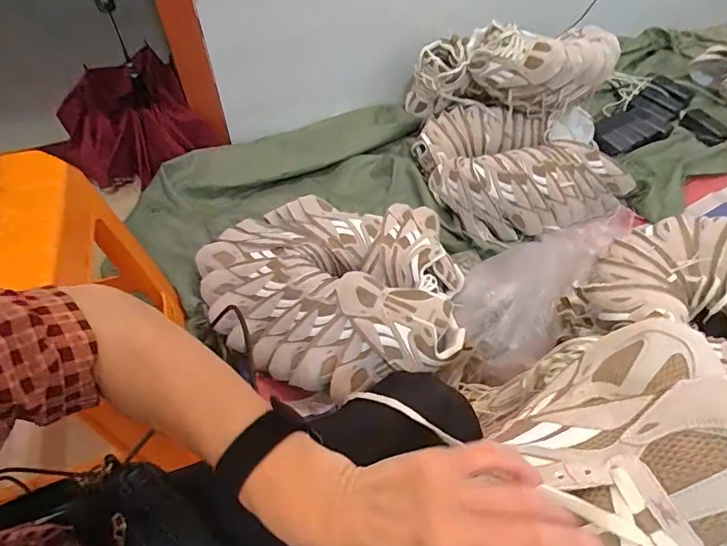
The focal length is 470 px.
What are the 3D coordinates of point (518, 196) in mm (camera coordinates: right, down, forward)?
(359, -178, 1097)

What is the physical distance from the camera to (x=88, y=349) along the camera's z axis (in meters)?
0.295

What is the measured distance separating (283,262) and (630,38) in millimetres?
1473

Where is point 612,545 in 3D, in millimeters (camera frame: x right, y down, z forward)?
(129, 141, 245)

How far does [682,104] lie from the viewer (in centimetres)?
140.5

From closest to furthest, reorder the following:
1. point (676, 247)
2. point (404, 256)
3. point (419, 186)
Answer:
point (676, 247), point (404, 256), point (419, 186)

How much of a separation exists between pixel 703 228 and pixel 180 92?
1233 millimetres

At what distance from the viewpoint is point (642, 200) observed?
3.844 ft

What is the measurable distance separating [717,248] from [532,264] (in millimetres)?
334

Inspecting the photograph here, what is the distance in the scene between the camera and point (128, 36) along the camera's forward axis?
120.2 cm

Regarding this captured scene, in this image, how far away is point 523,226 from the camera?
1141mm

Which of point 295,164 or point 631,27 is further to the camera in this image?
point 631,27

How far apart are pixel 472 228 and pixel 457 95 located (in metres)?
0.384

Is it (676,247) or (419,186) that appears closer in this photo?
(676,247)

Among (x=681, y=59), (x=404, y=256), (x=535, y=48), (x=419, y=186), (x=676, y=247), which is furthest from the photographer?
(x=681, y=59)

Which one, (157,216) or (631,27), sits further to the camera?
(631,27)

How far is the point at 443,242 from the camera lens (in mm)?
1132

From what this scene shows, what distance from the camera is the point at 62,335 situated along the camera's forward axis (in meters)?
0.288

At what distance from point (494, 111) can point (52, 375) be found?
1.168m

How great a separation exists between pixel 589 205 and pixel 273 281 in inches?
30.16

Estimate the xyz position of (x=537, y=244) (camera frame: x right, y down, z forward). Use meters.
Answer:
(0.388, -0.065, 1.058)

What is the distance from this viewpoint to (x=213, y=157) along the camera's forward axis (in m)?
1.210

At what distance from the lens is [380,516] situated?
24.1 cm
